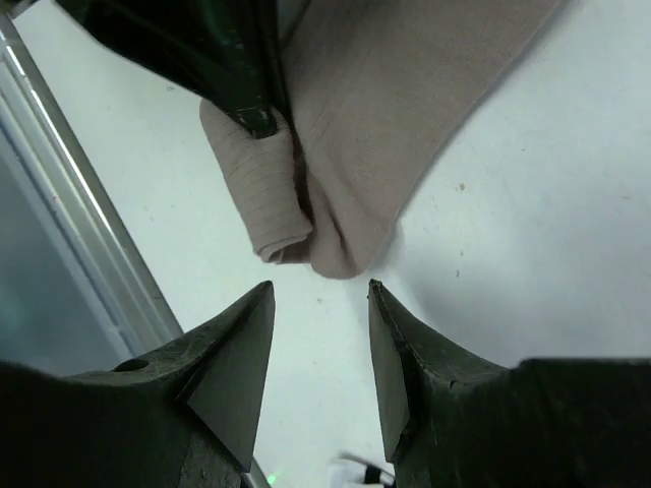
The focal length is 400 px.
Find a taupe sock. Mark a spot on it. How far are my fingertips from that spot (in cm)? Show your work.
Where the fingertips would meet: at (319, 291), depth ≈ 14.9 cm
Taupe sock: at (388, 75), depth ≈ 16.6 cm
Forward = object depth − fingertip depth = 16.6 − 14.9 = 1.7 cm
Right of the fingertips ≈ 2.8 cm
Down from the fingertips ≈ -8.8 cm
Straight-line distance = √(forward² + right² + down²) = √(1.7² + 2.8² + (-8.8)²) = 9.4 cm
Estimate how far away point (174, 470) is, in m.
0.067
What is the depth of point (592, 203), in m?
0.147
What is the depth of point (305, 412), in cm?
26.7
